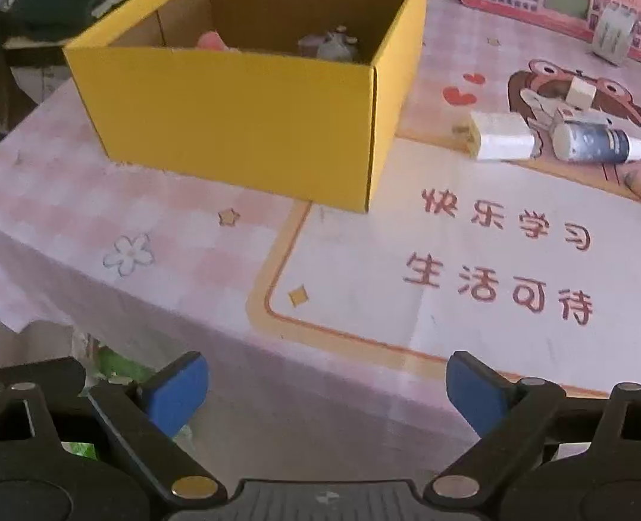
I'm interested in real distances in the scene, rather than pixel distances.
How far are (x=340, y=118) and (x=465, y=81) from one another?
0.240 meters

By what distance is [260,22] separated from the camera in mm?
426

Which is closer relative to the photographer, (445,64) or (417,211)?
(417,211)

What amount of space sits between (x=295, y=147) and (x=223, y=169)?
0.070 meters

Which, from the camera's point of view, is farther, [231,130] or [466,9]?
[466,9]

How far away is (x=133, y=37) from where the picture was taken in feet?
1.078

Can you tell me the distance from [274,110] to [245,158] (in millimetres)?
54

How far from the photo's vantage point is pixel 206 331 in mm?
267

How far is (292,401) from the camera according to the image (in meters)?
0.280

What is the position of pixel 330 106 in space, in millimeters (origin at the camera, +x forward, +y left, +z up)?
(244, -5, 88)

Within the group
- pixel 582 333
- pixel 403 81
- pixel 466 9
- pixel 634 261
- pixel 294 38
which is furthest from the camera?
pixel 466 9

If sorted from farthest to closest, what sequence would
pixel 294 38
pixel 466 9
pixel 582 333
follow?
1. pixel 466 9
2. pixel 294 38
3. pixel 582 333

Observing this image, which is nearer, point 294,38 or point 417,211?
point 417,211

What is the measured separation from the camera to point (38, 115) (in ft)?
1.369

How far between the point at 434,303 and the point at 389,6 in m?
0.284

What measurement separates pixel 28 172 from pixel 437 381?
401 millimetres

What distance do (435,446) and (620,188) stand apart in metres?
0.274

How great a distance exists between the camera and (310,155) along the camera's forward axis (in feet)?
0.922

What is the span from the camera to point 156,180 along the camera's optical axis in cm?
34.1

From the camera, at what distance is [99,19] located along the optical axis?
50.8cm

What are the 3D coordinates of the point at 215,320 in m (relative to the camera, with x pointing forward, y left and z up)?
(0.266, 0.064, -0.037)

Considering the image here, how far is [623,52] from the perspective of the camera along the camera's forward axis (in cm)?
42.8

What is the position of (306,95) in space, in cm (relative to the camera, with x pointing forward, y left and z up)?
(24.3, 0.8, 9.4)
